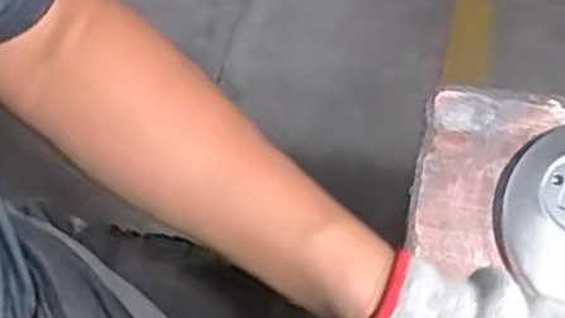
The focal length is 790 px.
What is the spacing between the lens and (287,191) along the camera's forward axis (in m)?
0.377

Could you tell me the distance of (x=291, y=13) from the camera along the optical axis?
4.573 feet

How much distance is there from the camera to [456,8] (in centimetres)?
135.9

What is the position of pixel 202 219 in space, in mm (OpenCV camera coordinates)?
(-37, 29, 391)

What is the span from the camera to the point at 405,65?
1.284m

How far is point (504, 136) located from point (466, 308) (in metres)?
0.180

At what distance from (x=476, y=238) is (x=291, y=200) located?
14.5cm

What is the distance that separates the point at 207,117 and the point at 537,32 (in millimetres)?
1047

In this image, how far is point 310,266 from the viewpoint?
357 millimetres

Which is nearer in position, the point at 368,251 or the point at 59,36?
the point at 368,251

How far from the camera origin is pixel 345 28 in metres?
1.367

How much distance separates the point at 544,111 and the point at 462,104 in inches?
2.05

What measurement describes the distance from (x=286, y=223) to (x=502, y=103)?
200 mm

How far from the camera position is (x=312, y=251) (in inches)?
13.98

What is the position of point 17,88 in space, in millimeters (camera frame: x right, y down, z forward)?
(-124, -34, 400)

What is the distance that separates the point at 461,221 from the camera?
0.465m

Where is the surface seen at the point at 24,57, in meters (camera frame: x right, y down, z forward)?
(-0.118, -0.047, 0.391)

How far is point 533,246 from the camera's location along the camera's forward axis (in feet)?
1.456

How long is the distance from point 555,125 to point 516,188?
6.0cm
